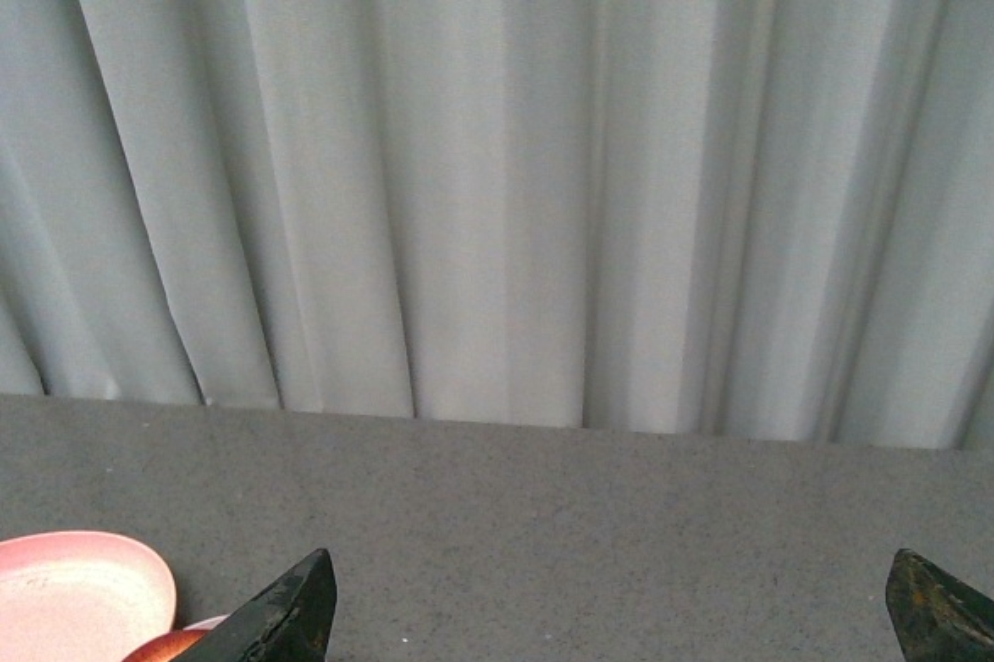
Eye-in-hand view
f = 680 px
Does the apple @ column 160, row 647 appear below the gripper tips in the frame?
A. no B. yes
B
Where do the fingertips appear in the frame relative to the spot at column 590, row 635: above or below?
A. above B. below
A
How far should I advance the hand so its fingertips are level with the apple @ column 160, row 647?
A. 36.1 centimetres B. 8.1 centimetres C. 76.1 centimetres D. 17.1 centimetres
D
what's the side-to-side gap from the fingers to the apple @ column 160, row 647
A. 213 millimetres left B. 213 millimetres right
A
